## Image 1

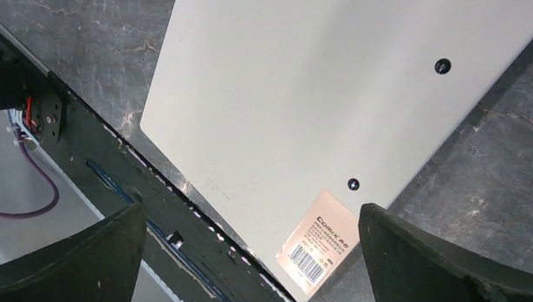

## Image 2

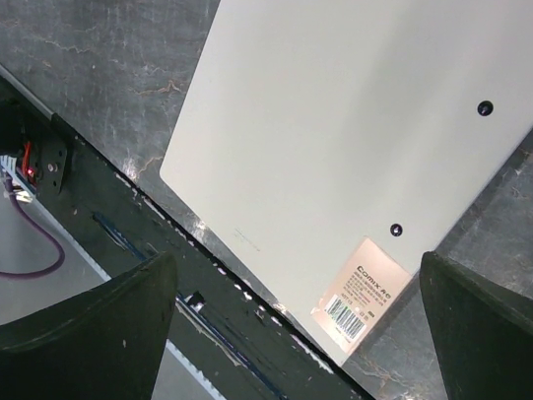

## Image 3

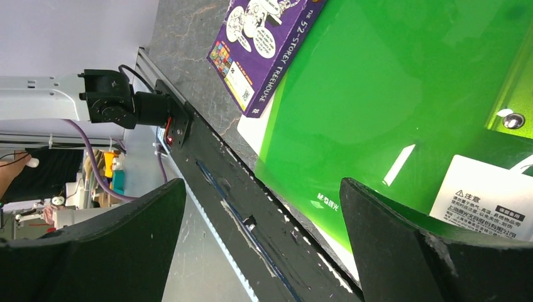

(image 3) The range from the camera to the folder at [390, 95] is 195 mm.
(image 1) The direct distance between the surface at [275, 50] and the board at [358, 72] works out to 65 mm.
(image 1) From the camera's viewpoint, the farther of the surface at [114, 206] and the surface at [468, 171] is the surface at [114, 206].
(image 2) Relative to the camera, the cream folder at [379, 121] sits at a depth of 260 mm.
